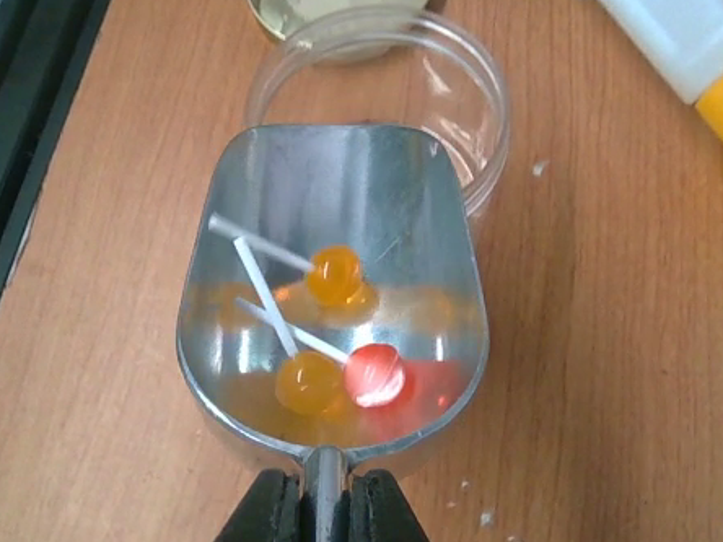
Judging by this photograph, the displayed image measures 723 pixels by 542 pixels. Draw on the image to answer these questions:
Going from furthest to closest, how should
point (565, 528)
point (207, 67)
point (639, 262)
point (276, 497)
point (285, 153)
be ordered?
point (207, 67) → point (639, 262) → point (565, 528) → point (285, 153) → point (276, 497)

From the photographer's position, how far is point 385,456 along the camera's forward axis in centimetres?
10.2

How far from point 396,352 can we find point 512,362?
4.94 inches

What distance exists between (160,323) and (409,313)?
0.148m

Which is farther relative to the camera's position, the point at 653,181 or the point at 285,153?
the point at 653,181

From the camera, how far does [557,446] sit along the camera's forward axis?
0.721ft

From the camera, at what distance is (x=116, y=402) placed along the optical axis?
230 millimetres

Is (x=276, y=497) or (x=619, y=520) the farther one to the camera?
(x=619, y=520)

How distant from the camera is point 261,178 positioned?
0.140 m

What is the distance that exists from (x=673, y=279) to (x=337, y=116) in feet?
0.476

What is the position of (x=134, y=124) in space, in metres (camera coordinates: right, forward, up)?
(-0.099, 0.274, 0.064)

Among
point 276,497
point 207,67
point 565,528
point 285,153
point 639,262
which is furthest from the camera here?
point 207,67

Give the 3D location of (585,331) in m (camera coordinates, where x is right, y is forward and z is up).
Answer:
(0.080, 0.234, -0.022)

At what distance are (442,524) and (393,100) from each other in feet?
0.553

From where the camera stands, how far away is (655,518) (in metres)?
0.210

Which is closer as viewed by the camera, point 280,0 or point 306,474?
point 306,474

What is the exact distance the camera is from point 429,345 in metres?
0.117

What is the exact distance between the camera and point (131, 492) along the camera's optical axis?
21.9cm

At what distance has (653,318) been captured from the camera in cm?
23.4

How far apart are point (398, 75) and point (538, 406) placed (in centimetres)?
14.8

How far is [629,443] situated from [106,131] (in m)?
0.241

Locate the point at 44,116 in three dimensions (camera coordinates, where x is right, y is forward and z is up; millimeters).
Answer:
(-146, 285, 71)

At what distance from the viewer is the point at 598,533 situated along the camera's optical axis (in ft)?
0.687
